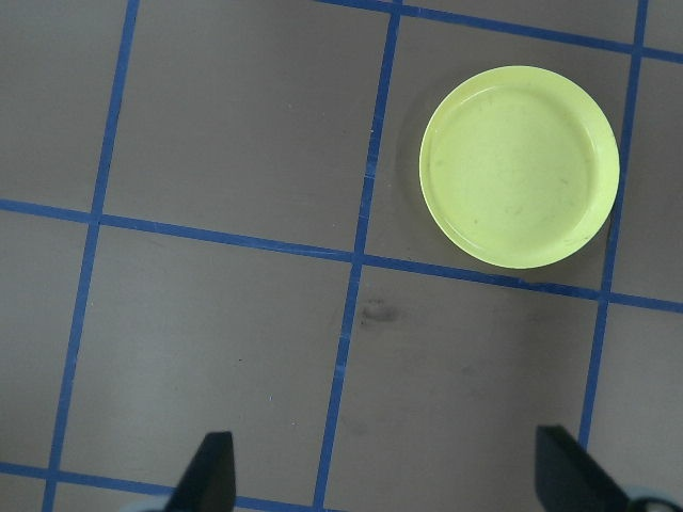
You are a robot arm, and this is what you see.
Along the camera's viewing axis, the point at (131, 350) is 45.2 centimetres out.
The point at (158, 456) is at a depth of 45.2 centimetres.
The distance from the camera to the point at (38, 463) is 44.9 centimetres.
The point at (194, 131) has a depth from the camera of 45.6 centimetres.
Along the camera's viewing axis, the point at (263, 395) is 45.6 centimetres out.
The z-distance from the camera to the point at (67, 494) is 44.9 centimetres.
The point at (140, 451) has a depth from the camera of 45.2 centimetres.
